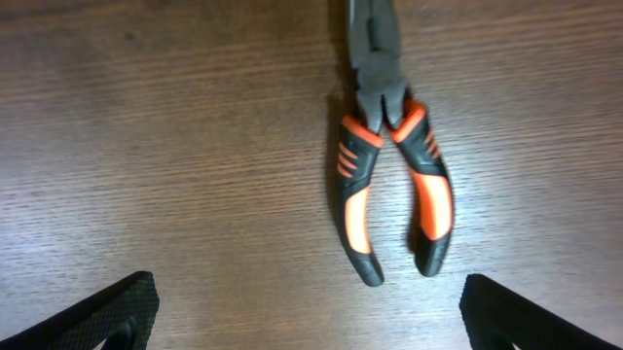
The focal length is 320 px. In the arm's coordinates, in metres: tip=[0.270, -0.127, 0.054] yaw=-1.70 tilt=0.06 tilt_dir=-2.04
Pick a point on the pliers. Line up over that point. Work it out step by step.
Pliers: pixel (385, 102)
Going straight down, the gripper lands at: (302, 188)
Offset right in the picture ≈ 0.033 m
Offset up in the picture ≈ 0.045 m
Picture right, in the arm's axes = (cos(yaw), sin(yaw)) = (cos(-1.70), sin(-1.70)) = (-0.129, -0.992)
Picture up, in the arm's axes = (-sin(yaw), cos(yaw)) = (0.992, -0.129)
Move = offset right × picture right + offset up × picture up = 0.033 × (-0.129, -0.992) + 0.045 × (0.992, -0.129) = (0.040, -0.039) m
Target = tip + move = (0.270, -0.127) + (0.040, -0.039) = (0.310, -0.166) m
Distance to move = √(0.040² + (-0.039)²) = 0.056 m
Lined up before the move (within 0.02 m)? 0.056 ≥ 0.02, so no
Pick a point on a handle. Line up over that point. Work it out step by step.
Handle: pixel (414, 137)
Going straight down, the gripper lands at: (302, 188)
Offset right in the picture ≈ 0.044 m
Offset up in the picture ≈ 0.032 m
Picture right, in the arm's axes = (cos(yaw), sin(yaw)) = (cos(-1.70), sin(-1.70)) = (-0.129, -0.992)
Picture up, in the arm's axes = (-sin(yaw), cos(yaw)) = (0.992, -0.129)
Move = offset right × picture right + offset up × picture up = 0.044 × (-0.129, -0.992) + 0.032 × (0.992, -0.129) = (0.026, -0.048) m
Target = tip + move = (0.270, -0.127) + (0.026, -0.048) = (0.296, -0.175) m
Distance to move = √(0.026² + (-0.048)²) = 0.055 m
Lined up before the move (within 0.02 m)? 0.055 ≥ 0.02, so no
